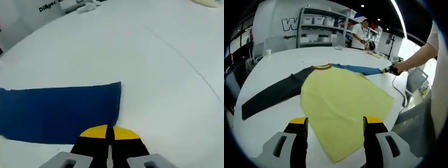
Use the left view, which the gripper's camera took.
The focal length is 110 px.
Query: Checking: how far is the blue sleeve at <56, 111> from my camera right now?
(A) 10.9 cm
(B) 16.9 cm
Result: B
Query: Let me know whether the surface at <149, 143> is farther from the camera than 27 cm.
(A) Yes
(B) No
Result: B
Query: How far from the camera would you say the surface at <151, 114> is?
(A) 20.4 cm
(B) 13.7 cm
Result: B
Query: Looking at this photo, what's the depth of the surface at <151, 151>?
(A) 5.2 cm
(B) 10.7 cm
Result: B
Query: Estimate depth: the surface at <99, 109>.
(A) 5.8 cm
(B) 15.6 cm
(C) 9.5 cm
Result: B
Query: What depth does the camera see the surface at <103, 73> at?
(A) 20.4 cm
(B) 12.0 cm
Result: A
